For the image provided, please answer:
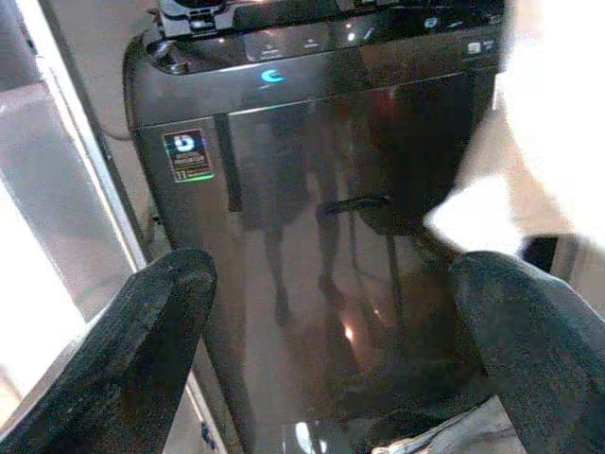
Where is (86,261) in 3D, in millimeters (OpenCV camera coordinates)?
(-228, 33, 395)

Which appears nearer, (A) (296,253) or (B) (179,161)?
(B) (179,161)

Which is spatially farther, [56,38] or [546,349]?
[56,38]

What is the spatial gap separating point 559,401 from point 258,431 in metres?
0.784

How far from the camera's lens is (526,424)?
0.242 ft

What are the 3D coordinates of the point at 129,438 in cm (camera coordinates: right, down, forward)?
(-2.9, 3.4, 6.3)

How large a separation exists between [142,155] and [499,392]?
0.464m

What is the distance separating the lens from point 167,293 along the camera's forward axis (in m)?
0.073

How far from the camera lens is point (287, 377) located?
68.8cm

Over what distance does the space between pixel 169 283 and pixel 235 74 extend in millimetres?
408

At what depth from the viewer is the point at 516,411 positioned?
7.7cm

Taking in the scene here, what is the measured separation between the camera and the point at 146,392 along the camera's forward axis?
0.065 m

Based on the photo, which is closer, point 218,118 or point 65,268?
point 65,268

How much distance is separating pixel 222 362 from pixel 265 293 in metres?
0.159

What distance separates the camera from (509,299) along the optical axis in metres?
0.078

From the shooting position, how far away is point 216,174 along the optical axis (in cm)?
47.9

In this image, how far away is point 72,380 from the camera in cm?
5.8
